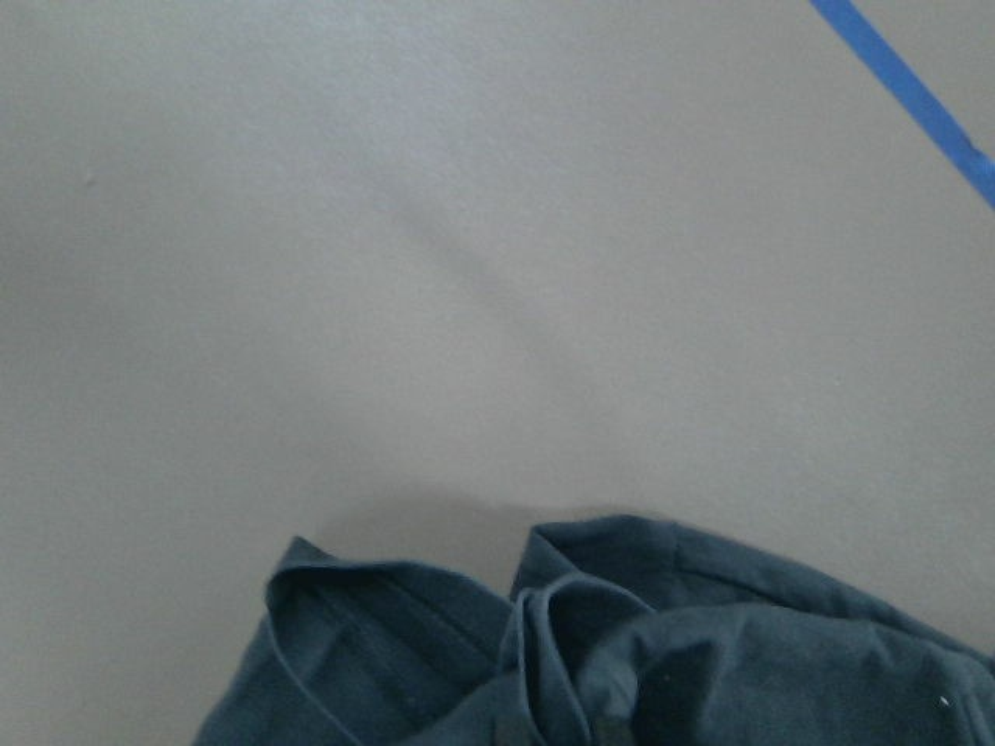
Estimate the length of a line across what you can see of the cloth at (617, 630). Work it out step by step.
True span ≈ 22.4 cm
Edges: (258, 630), (938, 630)
Apparent span = 938 - 258 = 680 px
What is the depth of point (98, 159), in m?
0.235
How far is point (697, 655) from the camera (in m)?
0.204
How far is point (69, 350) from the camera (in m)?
0.235
